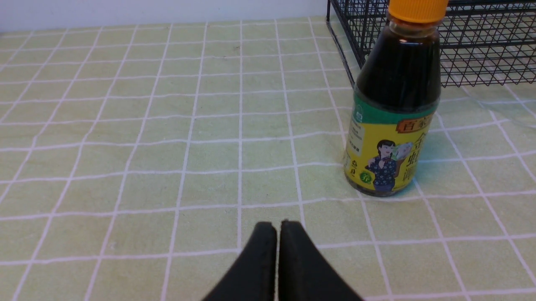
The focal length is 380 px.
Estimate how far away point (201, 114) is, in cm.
38.0
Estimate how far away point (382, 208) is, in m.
0.289
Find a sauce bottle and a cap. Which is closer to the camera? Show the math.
Sauce bottle: at (397, 89), depth: about 23.3 cm
Cap: at (403, 13), depth: about 21.2 cm
Depths: 21.2 < 23.3
Closer: cap
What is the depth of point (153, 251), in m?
0.266
